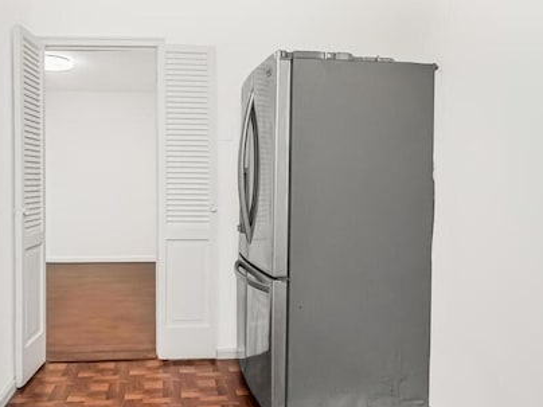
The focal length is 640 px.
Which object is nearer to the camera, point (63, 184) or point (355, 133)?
point (355, 133)

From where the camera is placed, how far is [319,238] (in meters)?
2.96

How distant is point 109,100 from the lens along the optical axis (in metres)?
9.02

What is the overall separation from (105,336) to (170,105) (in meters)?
1.81

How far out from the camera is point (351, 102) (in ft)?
9.73

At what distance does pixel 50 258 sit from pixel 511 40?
307 inches

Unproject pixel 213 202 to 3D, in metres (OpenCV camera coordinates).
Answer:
(-0.38, -0.01, 4.14)

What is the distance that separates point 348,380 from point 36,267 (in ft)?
6.77

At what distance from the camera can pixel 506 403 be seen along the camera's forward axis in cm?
242

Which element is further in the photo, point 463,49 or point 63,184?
point 63,184

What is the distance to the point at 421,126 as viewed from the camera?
9.97ft

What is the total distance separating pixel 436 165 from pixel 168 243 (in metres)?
1.86

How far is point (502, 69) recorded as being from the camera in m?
2.44

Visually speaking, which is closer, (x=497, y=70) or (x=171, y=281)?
(x=497, y=70)

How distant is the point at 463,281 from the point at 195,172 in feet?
6.46

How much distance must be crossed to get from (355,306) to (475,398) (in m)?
0.65

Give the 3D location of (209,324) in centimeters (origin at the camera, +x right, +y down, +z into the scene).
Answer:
(-41, 79, 417)

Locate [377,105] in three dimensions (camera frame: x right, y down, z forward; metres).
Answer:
(0.49, -0.46, 2.99)

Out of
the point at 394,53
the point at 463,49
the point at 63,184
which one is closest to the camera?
the point at 463,49

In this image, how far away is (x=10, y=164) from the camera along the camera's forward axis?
343cm

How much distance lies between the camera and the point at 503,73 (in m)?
2.43

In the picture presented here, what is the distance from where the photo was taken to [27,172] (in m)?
3.65

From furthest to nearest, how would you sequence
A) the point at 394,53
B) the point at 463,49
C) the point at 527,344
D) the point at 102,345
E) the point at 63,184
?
1. the point at 63,184
2. the point at 102,345
3. the point at 394,53
4. the point at 463,49
5. the point at 527,344
